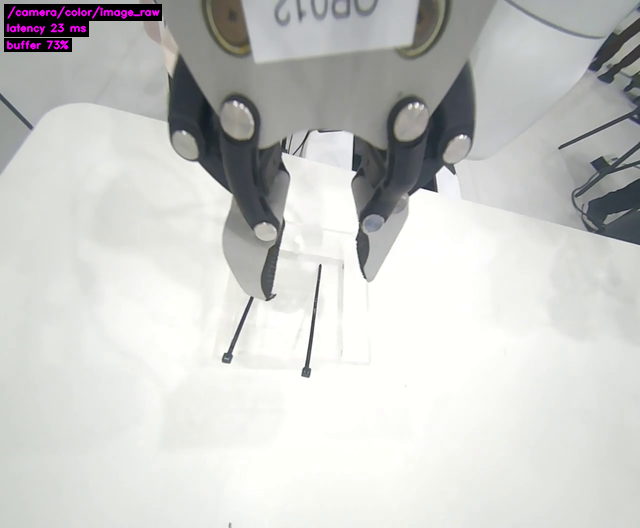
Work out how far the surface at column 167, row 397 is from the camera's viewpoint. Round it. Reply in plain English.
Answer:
The estimated depth of the surface at column 167, row 397 from the camera is 0.14 meters.
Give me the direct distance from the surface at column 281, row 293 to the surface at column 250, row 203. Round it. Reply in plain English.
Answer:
The Euclidean distance from the surface at column 281, row 293 to the surface at column 250, row 203 measures 0.12 meters.
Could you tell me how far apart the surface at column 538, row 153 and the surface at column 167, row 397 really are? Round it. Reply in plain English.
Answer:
distance from the surface at column 538, row 153 to the surface at column 167, row 397 is roughly 2.49 meters
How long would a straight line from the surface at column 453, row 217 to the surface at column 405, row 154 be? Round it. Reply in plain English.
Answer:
The distance from the surface at column 453, row 217 to the surface at column 405, row 154 is 0.26 meters.
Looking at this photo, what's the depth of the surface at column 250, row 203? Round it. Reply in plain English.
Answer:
The camera is separated from the surface at column 250, row 203 by 0.07 meters.
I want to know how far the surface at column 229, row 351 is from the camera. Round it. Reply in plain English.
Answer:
Looking through the camera, the surface at column 229, row 351 is about 0.12 meters away.
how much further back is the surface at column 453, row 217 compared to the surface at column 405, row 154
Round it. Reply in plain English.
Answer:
Along the depth axis, the surface at column 453, row 217 lies beyond the surface at column 405, row 154 by 0.20 meters.
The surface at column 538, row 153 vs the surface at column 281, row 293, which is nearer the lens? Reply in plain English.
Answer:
The surface at column 538, row 153 and the surface at column 281, row 293 differ in depth, and the closer of them is the surface at column 281, row 293.
